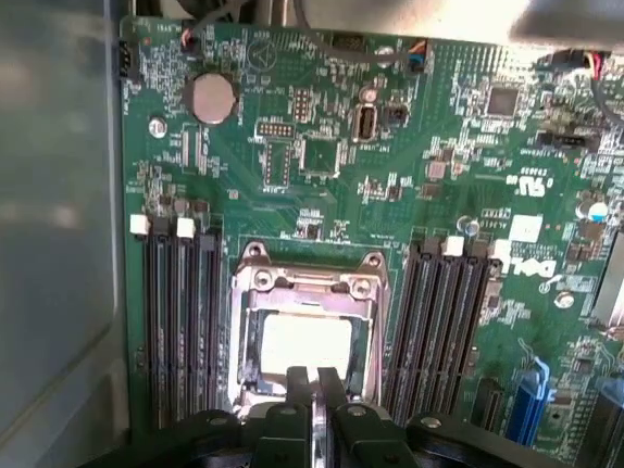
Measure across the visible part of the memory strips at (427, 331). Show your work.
Physical span ≈ 3.8 cm
Edge pixels: (396, 326), (472, 339)
Span in the image = √((472 − 396)² + (339 − 326)²) = 77 px
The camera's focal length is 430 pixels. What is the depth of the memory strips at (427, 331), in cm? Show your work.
Depth = focal length × physical span / span in the image = 430 × 3.8 / 77 = 21.2 cm
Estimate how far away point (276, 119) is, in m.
0.18
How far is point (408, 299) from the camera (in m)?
0.20
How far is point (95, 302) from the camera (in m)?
0.18
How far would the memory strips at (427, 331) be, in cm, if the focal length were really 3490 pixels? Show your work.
Depth = focal length × physical span / span in the image = 3490 × 3.8 / 77 = 172.2 cm
